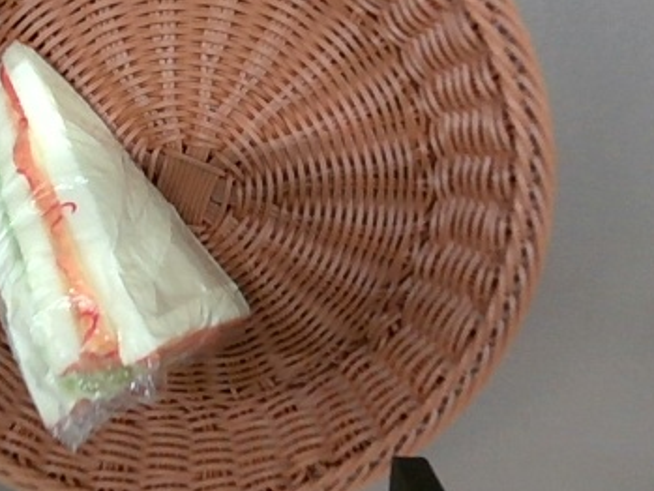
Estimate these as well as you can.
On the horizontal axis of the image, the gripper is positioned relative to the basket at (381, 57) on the left.
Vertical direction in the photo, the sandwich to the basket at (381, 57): up.
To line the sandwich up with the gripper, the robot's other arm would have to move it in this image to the right.
